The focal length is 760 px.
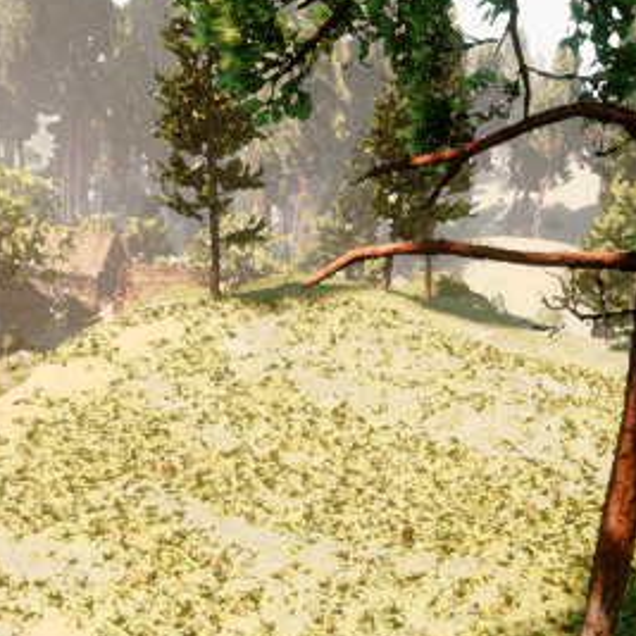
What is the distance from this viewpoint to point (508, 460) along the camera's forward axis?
2846cm

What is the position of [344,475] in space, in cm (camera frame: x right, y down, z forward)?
(109, 605, 2885)

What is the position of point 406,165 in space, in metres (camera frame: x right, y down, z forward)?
(0.99, -1.56, 8.34)

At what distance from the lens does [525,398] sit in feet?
109

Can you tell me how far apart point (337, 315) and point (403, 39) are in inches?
1181

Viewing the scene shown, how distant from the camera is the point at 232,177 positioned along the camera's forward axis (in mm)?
40071

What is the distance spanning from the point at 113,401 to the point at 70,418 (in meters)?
2.15

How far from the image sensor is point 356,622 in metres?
17.6

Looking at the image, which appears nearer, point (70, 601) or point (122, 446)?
point (70, 601)

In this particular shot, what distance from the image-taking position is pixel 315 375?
35.1m

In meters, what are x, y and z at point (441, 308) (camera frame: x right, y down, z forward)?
(7.30, -0.42, 43.95)

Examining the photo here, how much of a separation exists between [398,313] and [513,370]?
6.99 meters

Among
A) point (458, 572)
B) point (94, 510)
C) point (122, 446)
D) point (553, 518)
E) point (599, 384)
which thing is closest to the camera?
point (458, 572)

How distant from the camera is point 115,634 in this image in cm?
1993

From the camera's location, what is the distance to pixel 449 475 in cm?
2813

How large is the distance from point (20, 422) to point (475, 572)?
18.1 metres

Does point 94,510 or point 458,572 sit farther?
point 94,510

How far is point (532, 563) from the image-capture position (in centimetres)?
1885

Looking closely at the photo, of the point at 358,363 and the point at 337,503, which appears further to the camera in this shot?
the point at 358,363

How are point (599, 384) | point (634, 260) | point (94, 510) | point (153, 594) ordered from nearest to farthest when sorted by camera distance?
point (634, 260), point (153, 594), point (94, 510), point (599, 384)

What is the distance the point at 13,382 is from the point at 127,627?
1708 centimetres

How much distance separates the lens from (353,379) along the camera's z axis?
34795mm

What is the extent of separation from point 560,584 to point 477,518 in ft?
20.4
